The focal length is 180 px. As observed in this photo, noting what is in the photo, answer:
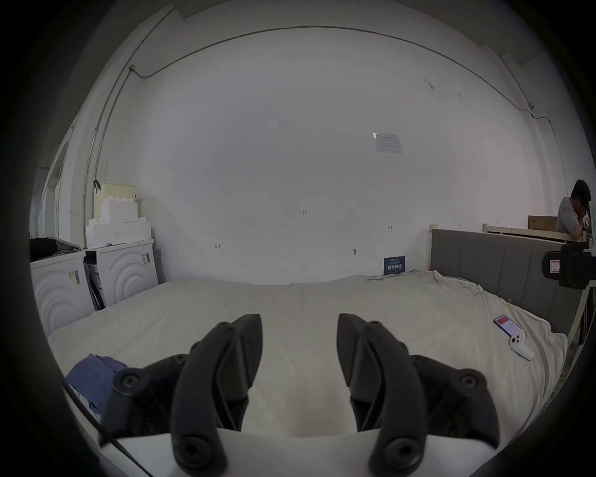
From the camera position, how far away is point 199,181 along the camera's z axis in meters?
1.18

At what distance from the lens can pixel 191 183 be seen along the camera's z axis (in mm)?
1183

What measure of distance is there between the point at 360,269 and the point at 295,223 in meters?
0.55

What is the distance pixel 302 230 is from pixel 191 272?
957mm

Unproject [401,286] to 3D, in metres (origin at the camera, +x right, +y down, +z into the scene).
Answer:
(0.577, 0.266, 0.858)

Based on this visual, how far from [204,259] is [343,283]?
1.02 m

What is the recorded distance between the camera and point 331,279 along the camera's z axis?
1177 millimetres

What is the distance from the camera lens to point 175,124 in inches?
45.14

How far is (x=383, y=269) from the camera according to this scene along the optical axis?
3.796 ft

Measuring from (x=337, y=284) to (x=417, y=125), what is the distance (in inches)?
56.09

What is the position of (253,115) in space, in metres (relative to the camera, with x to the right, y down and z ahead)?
(-0.344, -0.950, 1.107)

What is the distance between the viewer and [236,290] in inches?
39.43

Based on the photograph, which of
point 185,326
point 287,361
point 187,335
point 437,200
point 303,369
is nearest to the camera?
point 303,369

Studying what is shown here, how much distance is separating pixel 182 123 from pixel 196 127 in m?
0.22

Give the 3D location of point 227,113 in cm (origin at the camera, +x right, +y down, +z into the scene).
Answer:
(-58.1, -102.2, 111.3)

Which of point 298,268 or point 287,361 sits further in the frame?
point 298,268

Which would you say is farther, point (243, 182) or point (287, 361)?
point (243, 182)

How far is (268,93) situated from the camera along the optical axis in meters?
1.08

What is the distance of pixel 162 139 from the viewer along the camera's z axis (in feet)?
3.82

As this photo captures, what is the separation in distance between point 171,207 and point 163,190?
19.8cm

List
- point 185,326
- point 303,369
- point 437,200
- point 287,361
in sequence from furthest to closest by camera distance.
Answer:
point 437,200 → point 185,326 → point 287,361 → point 303,369

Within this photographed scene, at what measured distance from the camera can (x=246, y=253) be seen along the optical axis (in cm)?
119.9

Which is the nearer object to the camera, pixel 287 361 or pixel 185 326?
pixel 287 361
